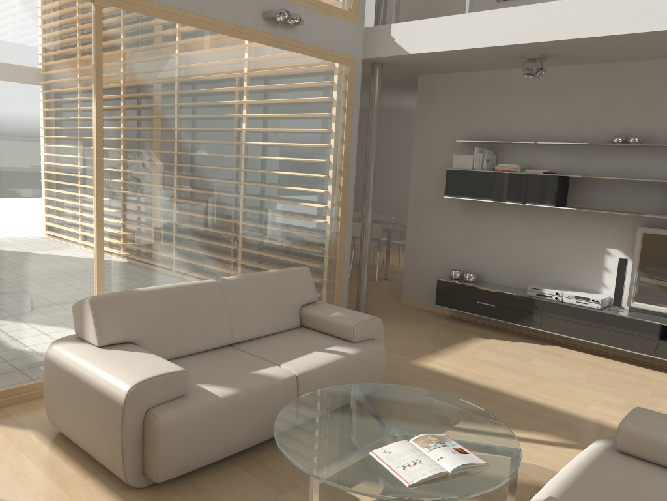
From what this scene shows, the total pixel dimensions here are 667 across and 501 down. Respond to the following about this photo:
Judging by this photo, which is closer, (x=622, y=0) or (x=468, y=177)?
(x=622, y=0)

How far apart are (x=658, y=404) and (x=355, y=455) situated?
2923 millimetres

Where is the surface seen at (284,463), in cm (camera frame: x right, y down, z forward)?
(-27, 118, 320)

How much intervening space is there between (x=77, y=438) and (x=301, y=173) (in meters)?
3.07

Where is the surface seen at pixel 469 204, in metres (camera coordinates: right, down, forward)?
(1.50, -0.51, 6.36)

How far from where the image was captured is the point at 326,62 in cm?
545

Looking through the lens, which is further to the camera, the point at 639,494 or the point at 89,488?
the point at 89,488

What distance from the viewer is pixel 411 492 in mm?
2317

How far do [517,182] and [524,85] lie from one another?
1030 millimetres

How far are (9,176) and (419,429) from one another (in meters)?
2.85

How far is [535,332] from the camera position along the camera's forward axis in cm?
597

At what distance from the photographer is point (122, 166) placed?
160 inches

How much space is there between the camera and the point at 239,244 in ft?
16.3

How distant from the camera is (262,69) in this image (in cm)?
488

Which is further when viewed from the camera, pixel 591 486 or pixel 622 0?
pixel 622 0

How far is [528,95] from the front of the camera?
5.84 meters

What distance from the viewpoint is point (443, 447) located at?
263 centimetres

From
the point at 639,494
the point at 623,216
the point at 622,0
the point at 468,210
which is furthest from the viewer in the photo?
the point at 468,210

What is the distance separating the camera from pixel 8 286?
3.64 metres

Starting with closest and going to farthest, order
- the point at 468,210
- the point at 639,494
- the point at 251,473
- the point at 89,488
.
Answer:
1. the point at 639,494
2. the point at 89,488
3. the point at 251,473
4. the point at 468,210

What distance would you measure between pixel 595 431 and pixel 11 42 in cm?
441

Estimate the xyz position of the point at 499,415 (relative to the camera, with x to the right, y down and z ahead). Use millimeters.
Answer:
(1150, 1136, 3990)

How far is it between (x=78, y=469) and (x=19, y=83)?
7.51 feet
